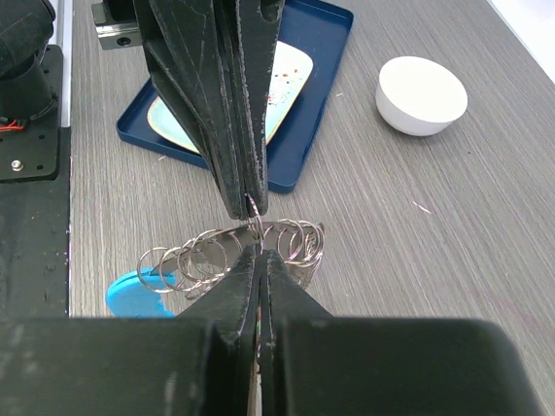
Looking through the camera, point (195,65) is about 12.1 cm away.
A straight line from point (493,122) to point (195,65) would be 52.7 cm long.
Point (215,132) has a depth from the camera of 13.4 cm.
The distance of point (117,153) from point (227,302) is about 36.6 cm.
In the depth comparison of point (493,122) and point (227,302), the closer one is point (227,302).
